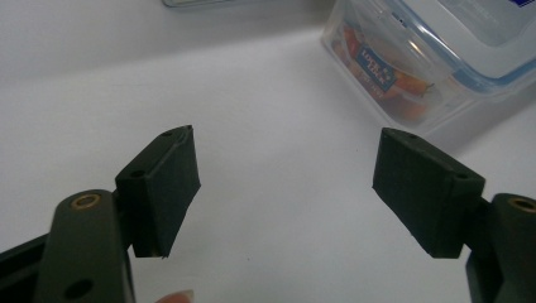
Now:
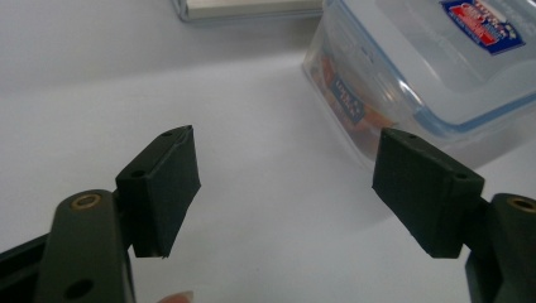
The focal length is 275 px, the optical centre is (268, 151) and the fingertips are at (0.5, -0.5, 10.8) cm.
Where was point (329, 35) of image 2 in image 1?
[353, 4]
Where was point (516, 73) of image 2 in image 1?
out of view
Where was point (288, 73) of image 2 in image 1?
[306, 48]
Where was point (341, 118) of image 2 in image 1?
[369, 87]
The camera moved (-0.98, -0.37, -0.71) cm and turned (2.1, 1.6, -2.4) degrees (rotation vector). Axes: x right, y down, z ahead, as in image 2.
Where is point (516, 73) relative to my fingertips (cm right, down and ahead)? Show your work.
Same point in image 1: out of view, so can't triangulate
Estimated depth: about 16.9 cm
Right of the camera: about 15.4 cm
Down from the camera: about -4.8 cm
Offset = (right, down, depth) - fingertips = (15.4, -4.8, 16.9) - (0.5, -0.5, 10.8) = (14.9, -4.3, 6.1) cm
Would the fingertips close on that exact spot? no
